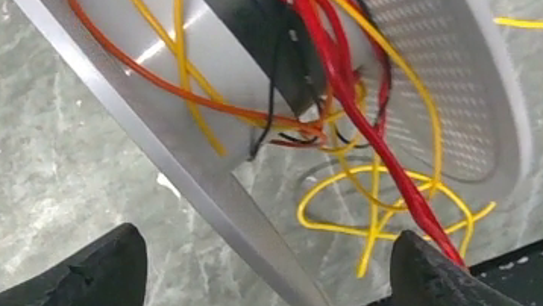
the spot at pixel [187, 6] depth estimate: 6.5 in.
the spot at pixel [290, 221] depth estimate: 13.9 in.
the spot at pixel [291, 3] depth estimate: 6.6 in.
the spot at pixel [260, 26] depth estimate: 6.6 in.
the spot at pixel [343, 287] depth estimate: 14.9 in.
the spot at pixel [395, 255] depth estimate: 5.4 in.
